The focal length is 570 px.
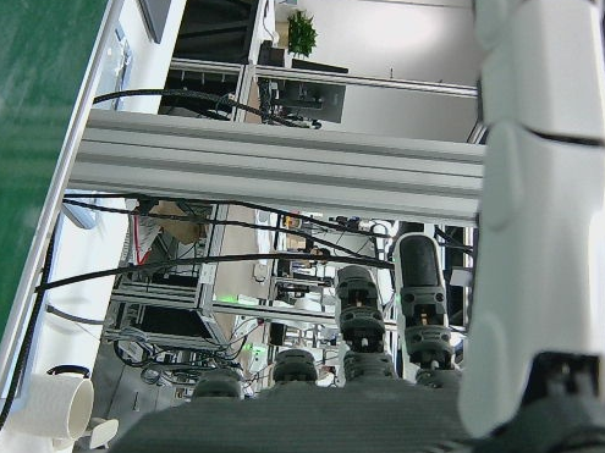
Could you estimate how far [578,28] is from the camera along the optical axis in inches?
2.92

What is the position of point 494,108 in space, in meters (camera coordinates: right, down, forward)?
(0.026, -0.016, 0.077)

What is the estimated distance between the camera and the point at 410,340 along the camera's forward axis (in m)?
0.229

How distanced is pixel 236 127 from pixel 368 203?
0.400ft

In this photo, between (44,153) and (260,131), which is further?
(260,131)

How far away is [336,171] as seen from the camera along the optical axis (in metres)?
0.435

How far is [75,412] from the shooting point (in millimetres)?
844

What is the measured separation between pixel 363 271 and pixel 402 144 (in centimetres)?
24.2

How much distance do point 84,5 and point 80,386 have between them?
0.679 meters

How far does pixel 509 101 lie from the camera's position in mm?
75

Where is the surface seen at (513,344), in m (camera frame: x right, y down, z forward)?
(0.026, 0.015, 0.069)

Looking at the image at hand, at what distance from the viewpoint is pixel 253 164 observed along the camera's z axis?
440 millimetres

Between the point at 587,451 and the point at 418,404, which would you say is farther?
the point at 418,404

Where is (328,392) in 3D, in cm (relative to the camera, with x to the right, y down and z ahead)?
(0.5, 3.0, 10.3)

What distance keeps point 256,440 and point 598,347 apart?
1.98 inches

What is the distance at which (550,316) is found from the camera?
66 millimetres

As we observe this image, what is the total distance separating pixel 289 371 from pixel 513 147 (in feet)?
0.502

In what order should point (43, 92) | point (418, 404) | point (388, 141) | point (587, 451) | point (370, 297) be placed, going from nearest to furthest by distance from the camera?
1. point (587, 451)
2. point (418, 404)
3. point (370, 297)
4. point (43, 92)
5. point (388, 141)

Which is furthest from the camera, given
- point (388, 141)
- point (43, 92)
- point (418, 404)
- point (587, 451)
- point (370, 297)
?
point (388, 141)

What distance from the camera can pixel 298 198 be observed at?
43.6 centimetres

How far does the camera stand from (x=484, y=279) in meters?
0.076

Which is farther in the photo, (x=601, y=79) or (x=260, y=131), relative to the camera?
(x=260, y=131)

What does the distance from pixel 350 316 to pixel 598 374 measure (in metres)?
0.154
